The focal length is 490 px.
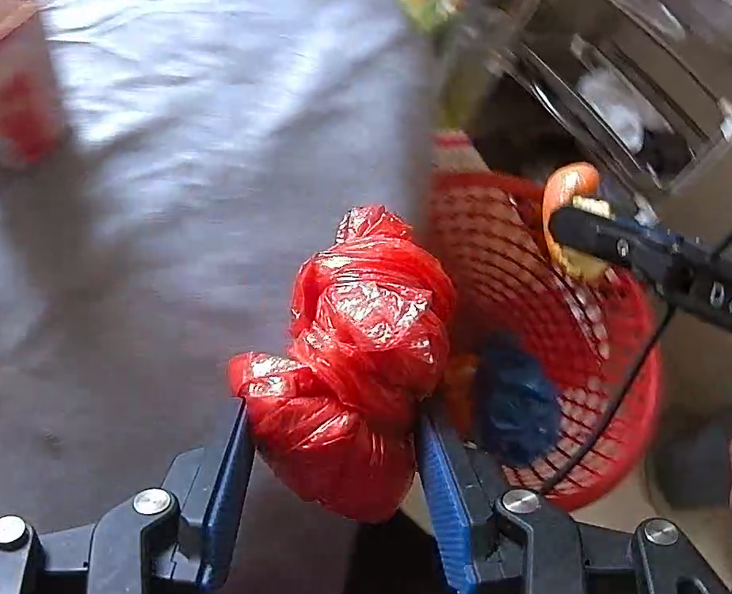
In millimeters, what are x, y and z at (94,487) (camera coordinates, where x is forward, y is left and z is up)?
(150, 99, -72)

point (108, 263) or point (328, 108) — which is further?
point (328, 108)

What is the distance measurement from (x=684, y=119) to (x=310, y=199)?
2.911 ft

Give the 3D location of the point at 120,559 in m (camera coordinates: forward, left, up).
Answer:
(0.057, 0.035, -0.039)

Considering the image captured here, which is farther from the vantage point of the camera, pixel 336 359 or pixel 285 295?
pixel 285 295

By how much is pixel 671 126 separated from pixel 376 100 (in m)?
0.604

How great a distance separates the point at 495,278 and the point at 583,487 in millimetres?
208

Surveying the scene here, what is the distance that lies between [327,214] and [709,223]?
938mm

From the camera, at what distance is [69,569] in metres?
0.058

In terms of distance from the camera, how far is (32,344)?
0.166 meters

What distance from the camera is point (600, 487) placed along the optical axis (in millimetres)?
253

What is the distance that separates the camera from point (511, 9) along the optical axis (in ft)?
1.864

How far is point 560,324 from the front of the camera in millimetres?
397

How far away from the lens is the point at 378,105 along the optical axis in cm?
27.1

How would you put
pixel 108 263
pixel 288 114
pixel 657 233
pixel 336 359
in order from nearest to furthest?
1. pixel 336 359
2. pixel 657 233
3. pixel 108 263
4. pixel 288 114

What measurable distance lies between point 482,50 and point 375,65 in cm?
45.0

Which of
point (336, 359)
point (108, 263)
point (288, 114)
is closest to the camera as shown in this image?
point (336, 359)

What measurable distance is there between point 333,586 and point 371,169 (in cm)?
20.1

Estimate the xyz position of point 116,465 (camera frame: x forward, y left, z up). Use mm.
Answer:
(156, 92, -64)

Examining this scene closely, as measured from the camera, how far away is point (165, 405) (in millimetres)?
172

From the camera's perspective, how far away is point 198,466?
8.4cm

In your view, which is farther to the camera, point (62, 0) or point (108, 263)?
point (62, 0)

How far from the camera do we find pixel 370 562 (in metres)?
0.218
